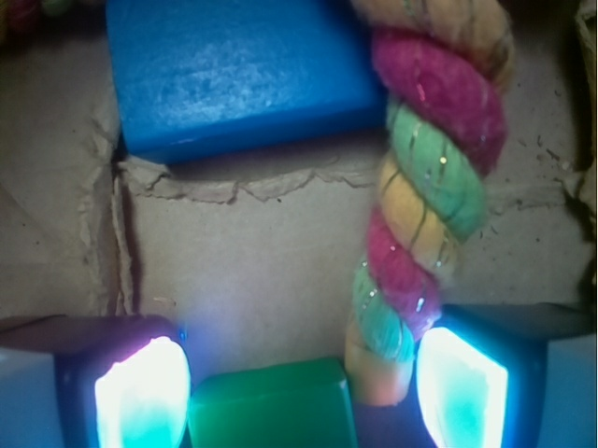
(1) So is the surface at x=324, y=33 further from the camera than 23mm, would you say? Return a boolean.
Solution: True
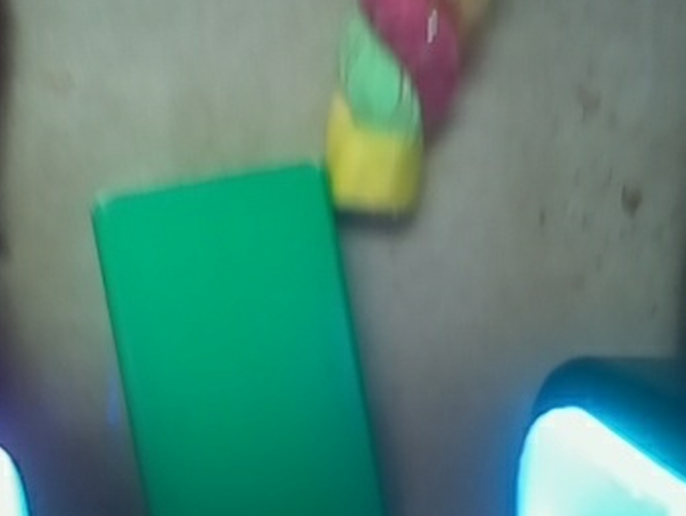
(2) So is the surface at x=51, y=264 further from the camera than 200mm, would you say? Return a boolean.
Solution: False
